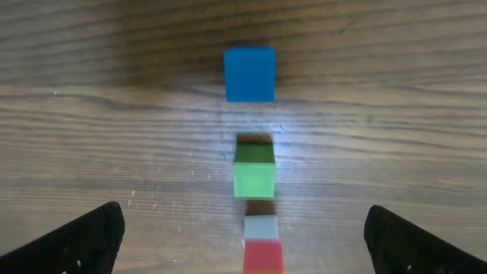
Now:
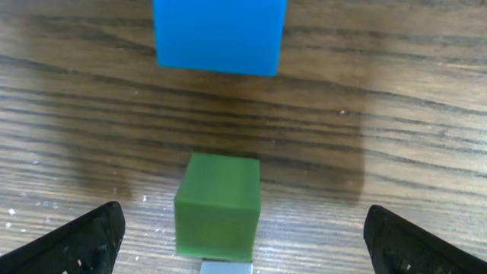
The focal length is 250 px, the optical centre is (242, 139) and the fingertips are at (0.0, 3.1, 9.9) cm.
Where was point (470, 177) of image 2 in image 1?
[394, 143]
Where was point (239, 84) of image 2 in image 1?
[258, 105]
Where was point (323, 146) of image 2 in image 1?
[306, 133]
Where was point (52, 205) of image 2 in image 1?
[156, 186]
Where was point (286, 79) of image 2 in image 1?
[281, 100]
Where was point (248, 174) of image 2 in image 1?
[268, 151]
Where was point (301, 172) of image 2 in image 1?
[297, 149]
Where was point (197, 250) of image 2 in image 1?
[245, 192]
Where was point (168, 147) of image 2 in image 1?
[224, 142]
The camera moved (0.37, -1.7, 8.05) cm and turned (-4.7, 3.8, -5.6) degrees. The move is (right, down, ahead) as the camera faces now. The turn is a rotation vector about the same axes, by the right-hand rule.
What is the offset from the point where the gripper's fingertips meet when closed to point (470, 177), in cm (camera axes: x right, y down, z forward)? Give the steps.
In image 1: (394, 143)
Lens distortion: small
With the camera's turn undone = (394, 143) rotated by (4.7, -3.8, 5.6) degrees = (372, 136)
Shift in x = 372 - 470 = -98 px
Pixels from centre = 372 - 242 = 130 px
Depth = (focal length * move right - pixels from centre * move ahead) / shift = (250 * 0.37 - 130 * 8.05) / (-98) = (92.5 - 1046.5) / (-98) = -954 / (-98) = 9.7 cm
Right of the camera = (x - centre x) * depth / focal length = (470 - 242) * 9.7 / 250 = 8.8 cm
Down from the camera = (y - centre y) * depth / focal length = (177 - 139) * 9.7 / 250 = 1.5 cm
From the fingertips = (right, down, depth) - fingertips = (8.8, 1.5, 9.7) - (0.0, 3.1, 9.9) = (8.8, -1.6, -0.2) cm
Would closing now pinch that exact spot? no
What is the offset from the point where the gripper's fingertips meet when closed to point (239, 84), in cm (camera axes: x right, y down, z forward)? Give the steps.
In image 1: (258, 105)
Lens distortion: small
With the camera's turn undone = (258, 105) rotated by (4.7, -3.8, 5.6) degrees = (246, 85)
Shift in x = 246 - 239 = 7 px, too small to triangulate
Estimated depth: about 8.2 cm
Right of the camera = (x - centre x) * depth / focal length = (239 - 242) * 8.2 / 250 = -0.1 cm
Down from the camera = (y - centre y) * depth / focal length = (84 - 139) * 8.2 / 250 = -1.8 cm
From the fingertips = (right, down, depth) - fingertips = (-0.1, -1.8, 8.2) - (0.0, 3.1, 9.9) = (-0.1, -4.9, -1.7) cm
Would closing now pinch that exact spot? no
